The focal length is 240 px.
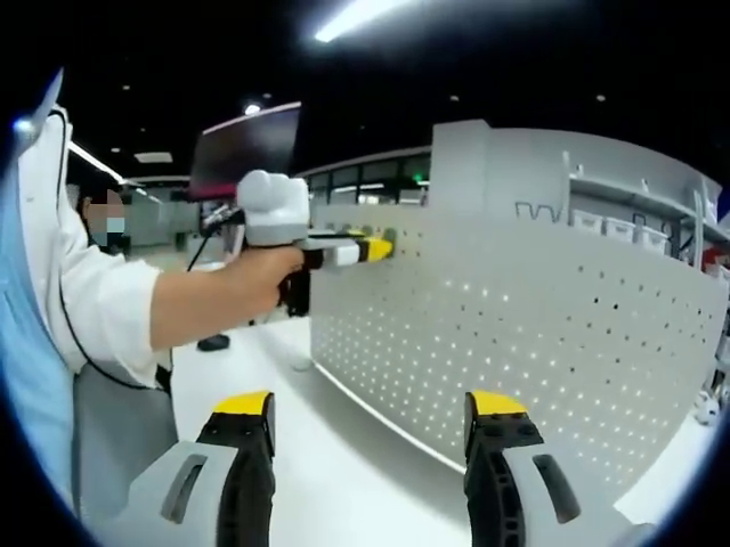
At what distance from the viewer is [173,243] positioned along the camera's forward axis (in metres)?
3.963

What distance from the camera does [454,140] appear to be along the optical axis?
2482mm

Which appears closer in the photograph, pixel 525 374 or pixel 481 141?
pixel 525 374

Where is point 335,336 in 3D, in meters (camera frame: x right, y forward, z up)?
(-0.068, 0.482, -0.112)

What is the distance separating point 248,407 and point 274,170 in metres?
0.799

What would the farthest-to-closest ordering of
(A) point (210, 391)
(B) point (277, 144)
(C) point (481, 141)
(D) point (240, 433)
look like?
(C) point (481, 141)
(B) point (277, 144)
(A) point (210, 391)
(D) point (240, 433)

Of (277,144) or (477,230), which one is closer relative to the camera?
(477,230)

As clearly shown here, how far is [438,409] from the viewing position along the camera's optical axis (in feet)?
1.017

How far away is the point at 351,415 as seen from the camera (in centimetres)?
40.7

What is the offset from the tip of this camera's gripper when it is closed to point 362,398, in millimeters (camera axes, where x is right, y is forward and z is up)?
(-25, 311, -175)

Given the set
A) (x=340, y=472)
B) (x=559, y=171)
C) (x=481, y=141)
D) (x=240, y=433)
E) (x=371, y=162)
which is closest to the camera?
(x=240, y=433)

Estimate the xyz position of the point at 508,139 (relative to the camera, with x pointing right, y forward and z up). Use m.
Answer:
(1.647, 2.146, 1.693)

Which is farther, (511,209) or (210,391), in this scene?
(511,209)

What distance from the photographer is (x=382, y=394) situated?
39.4 centimetres

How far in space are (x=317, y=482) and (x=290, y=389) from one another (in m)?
0.235

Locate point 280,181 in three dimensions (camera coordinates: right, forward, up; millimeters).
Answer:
(-83, 201, 94)

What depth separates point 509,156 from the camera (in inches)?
86.46

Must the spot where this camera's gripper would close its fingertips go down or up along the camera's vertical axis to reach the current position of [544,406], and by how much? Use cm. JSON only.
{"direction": "down", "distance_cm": 8.9}

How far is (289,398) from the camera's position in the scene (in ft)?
1.402

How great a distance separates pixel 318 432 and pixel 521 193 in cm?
284.4

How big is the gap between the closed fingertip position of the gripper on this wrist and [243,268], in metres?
0.169

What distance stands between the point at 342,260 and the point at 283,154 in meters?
0.636

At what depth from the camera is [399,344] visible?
14.07 inches

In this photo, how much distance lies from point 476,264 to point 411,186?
3.871 m

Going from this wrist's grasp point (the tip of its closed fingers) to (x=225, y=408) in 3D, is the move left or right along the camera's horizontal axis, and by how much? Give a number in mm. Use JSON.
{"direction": "left", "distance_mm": 73}

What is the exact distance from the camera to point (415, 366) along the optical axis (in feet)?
1.109

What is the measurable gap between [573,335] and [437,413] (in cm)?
22.2
